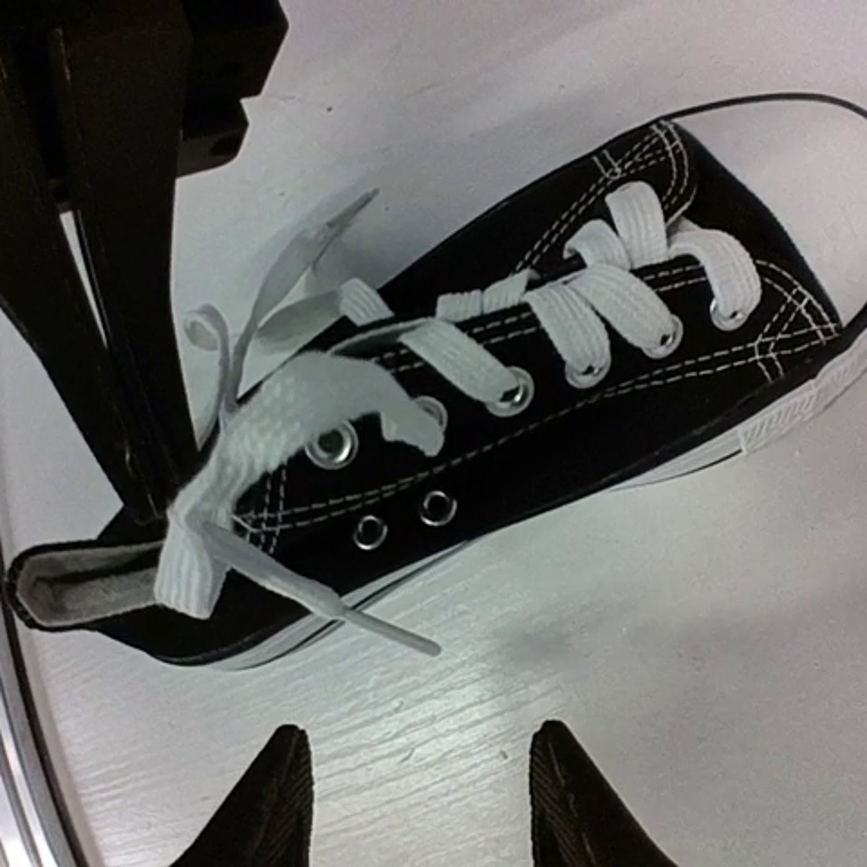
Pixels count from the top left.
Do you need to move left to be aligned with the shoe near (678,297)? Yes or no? No.
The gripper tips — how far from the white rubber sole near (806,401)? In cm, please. The white rubber sole near (806,401) sits 10.3 centimeters from the gripper's fingertips.
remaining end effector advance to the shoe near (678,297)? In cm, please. The fingertips would come level with the shoe near (678,297) after a forward move of 5.0 centimeters.
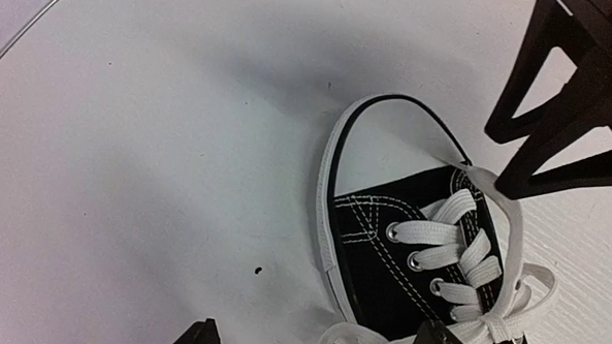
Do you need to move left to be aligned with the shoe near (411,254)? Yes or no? No.
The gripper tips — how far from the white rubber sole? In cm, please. The white rubber sole sits 9.8 centimeters from the gripper's fingertips.
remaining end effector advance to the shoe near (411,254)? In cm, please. The fingertips would come level with the shoe near (411,254) after a forward move of 5.5 centimeters.
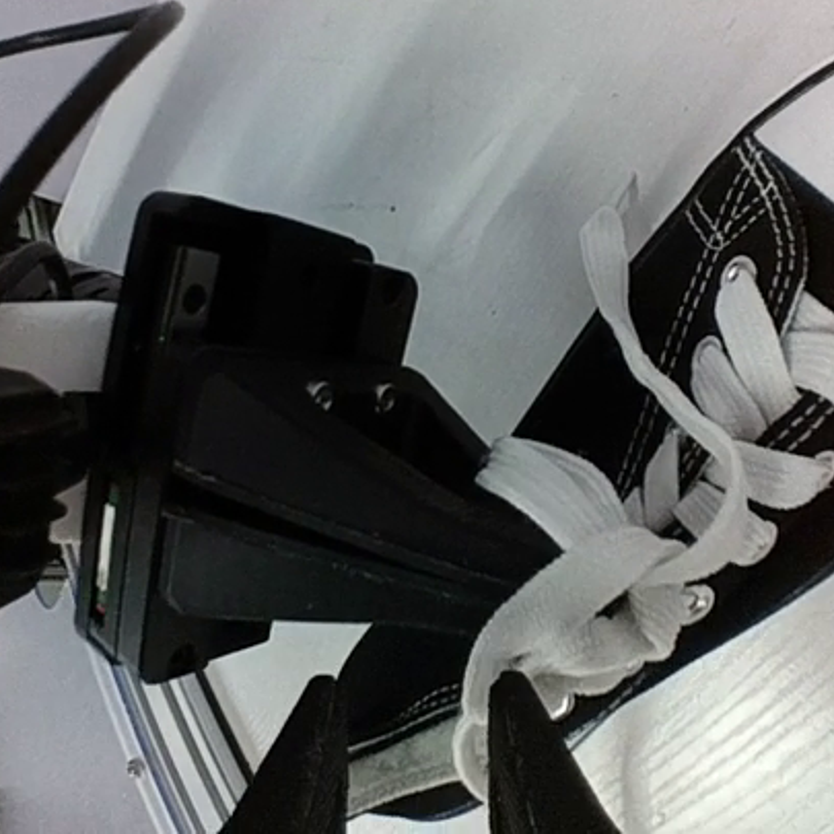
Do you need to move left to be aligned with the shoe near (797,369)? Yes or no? No.
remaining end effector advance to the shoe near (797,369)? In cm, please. The fingertips would come level with the shoe near (797,369) after a forward move of 3.4 centimeters.
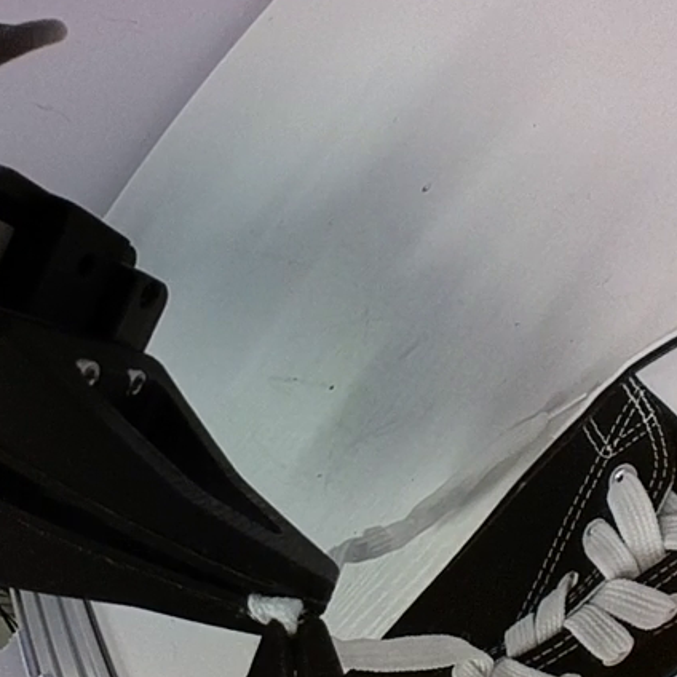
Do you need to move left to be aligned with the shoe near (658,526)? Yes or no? No.
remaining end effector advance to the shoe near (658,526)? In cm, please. The fingertips would come level with the shoe near (658,526) after a forward move of 2.3 centimeters.
